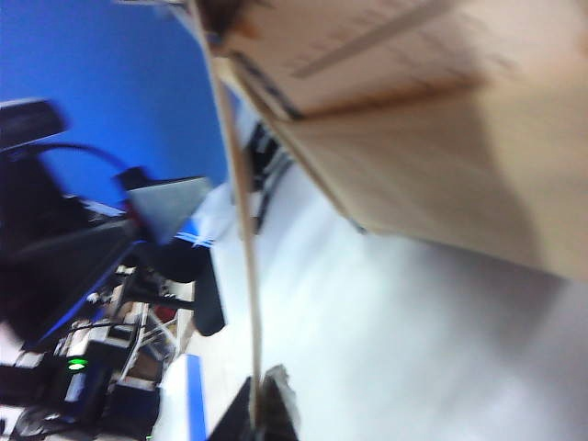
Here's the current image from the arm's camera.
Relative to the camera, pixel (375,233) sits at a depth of 239 millimetres.
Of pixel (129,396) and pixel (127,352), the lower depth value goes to pixel (129,396).
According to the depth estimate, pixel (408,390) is 182 millimetres from the camera.
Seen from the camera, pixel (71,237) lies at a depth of 209 millimetres.
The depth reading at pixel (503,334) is 151 millimetres.
